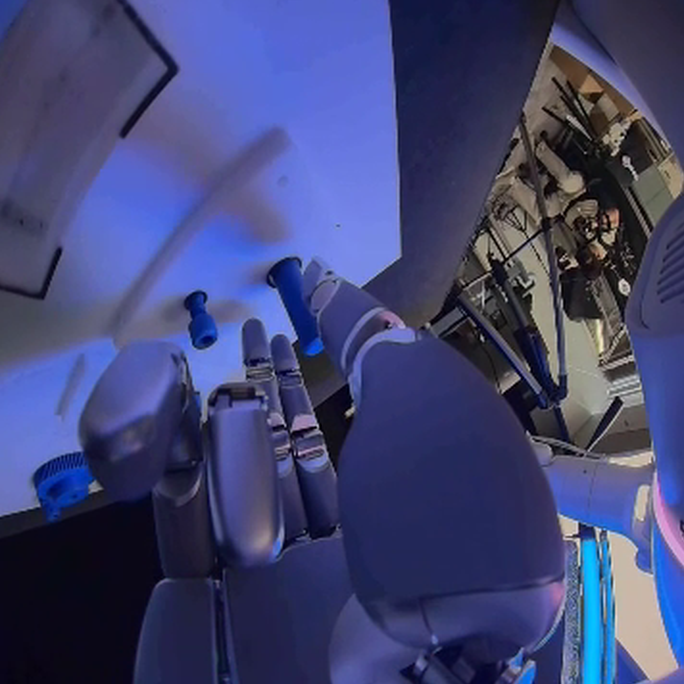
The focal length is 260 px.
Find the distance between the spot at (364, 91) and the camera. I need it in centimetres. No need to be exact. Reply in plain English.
It's roughly 9 centimetres from the lens.
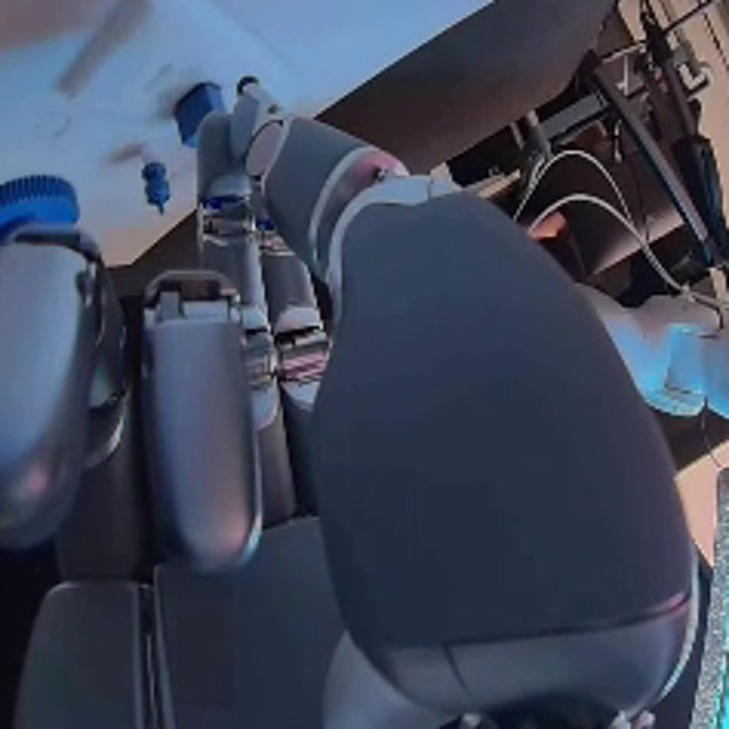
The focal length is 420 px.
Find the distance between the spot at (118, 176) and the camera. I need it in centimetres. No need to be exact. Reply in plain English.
It's roughly 21 centimetres from the lens.
